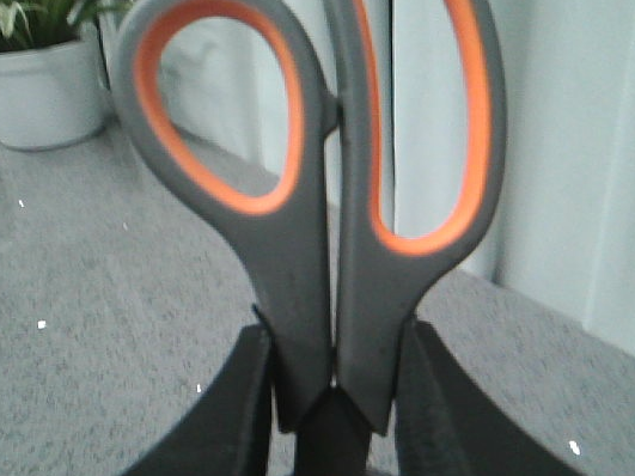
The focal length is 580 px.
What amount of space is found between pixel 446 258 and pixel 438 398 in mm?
44

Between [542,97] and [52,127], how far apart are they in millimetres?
630

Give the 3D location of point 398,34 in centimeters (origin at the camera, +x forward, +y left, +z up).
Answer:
(47.5, -6.7, 16.8)

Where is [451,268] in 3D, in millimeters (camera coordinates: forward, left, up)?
(123, -28, -6)

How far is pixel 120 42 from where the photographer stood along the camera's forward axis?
0.114m

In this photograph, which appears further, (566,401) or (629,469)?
(566,401)

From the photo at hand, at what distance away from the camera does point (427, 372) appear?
0.092 m

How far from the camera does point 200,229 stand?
60.8cm

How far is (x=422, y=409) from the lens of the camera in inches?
3.43

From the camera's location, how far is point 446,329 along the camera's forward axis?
452 millimetres

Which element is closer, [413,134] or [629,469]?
[629,469]

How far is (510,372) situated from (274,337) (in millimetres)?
343

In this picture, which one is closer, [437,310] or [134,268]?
[437,310]

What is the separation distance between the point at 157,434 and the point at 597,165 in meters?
0.351

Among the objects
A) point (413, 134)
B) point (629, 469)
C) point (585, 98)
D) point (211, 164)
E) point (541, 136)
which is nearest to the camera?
point (629, 469)

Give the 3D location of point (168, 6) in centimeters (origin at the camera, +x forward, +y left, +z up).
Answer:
(11.3, 2.9, 4.5)

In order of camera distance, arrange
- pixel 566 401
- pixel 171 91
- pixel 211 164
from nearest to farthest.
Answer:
pixel 566 401, pixel 211 164, pixel 171 91

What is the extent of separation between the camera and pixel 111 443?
0.378 meters

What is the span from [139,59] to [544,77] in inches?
15.77

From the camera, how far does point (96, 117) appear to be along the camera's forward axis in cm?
83.7

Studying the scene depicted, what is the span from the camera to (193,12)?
0.115 metres

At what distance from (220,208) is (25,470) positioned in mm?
326

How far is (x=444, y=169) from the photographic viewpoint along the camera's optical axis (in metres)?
0.502
